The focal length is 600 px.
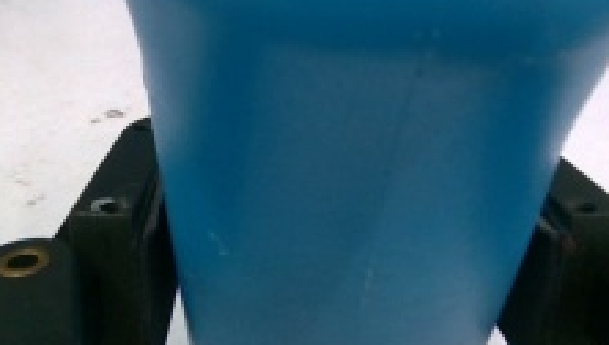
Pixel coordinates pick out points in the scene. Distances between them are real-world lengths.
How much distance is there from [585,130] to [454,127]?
0.28m

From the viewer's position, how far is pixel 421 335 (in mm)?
75

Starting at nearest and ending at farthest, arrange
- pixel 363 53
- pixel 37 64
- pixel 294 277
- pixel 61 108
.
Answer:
pixel 363 53, pixel 294 277, pixel 61 108, pixel 37 64

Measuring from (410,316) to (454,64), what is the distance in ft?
0.12

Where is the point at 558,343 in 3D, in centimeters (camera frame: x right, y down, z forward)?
(3.3, 2.2, 8.3)

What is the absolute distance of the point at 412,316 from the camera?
7.2 centimetres

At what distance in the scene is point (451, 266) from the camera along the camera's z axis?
6.7 cm

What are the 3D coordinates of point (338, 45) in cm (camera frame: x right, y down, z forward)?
(0.2, -0.9, 4.3)

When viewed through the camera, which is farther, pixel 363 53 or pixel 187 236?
pixel 187 236

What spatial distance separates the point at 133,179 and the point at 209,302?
21mm

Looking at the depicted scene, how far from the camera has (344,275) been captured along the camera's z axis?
65 mm

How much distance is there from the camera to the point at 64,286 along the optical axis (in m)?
0.06

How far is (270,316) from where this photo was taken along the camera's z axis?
2.84 inches

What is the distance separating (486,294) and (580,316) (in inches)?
0.60

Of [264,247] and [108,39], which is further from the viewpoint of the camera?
[108,39]

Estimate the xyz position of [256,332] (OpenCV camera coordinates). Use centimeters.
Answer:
(-0.6, 2.0, 7.6)

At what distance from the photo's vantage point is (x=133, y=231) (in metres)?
0.07

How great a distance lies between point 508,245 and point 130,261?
0.147 ft

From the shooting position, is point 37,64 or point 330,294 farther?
point 37,64

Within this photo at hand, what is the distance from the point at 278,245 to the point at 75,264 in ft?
0.08

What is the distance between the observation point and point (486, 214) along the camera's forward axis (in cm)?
6.2

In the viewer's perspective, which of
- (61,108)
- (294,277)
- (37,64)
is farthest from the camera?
(37,64)

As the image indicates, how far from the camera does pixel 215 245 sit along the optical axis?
67 millimetres
